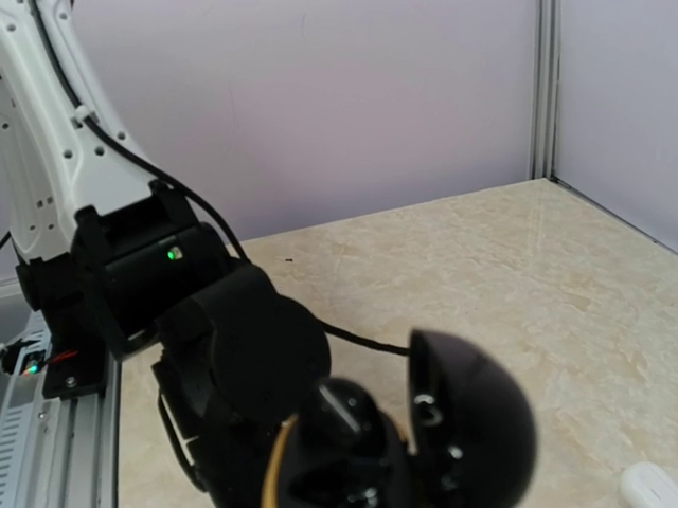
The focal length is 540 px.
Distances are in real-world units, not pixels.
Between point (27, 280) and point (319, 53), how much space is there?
50.0 centimetres

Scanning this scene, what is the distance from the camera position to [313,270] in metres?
0.708

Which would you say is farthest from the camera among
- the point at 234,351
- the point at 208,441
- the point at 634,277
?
the point at 634,277

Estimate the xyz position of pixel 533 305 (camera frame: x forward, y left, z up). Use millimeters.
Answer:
(593, -228, -58)

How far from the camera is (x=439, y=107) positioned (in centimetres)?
85.4

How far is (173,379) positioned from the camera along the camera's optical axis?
28.3cm

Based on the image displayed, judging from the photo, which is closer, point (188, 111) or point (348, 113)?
point (188, 111)

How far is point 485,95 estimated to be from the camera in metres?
0.870

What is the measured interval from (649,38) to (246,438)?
2.377 feet

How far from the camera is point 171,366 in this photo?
0.279 m

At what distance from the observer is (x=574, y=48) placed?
80.3 centimetres

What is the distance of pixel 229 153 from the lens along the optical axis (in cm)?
78.8

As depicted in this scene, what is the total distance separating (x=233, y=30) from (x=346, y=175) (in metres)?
0.286

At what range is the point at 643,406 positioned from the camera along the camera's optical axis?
17.29 inches

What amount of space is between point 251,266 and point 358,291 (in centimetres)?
41.1

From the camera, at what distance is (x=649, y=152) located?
70.9 centimetres

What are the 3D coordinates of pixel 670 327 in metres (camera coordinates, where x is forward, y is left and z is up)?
(0.528, -0.366, -0.080)

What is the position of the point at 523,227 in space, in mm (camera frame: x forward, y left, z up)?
(759, -276, 40)

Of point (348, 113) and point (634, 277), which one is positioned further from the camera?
point (348, 113)

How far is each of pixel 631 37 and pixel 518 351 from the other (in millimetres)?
496

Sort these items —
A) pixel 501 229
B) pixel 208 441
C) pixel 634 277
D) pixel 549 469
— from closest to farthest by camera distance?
pixel 208 441 < pixel 549 469 < pixel 634 277 < pixel 501 229

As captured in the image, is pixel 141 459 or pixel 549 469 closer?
pixel 549 469

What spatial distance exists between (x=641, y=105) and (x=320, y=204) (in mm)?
512
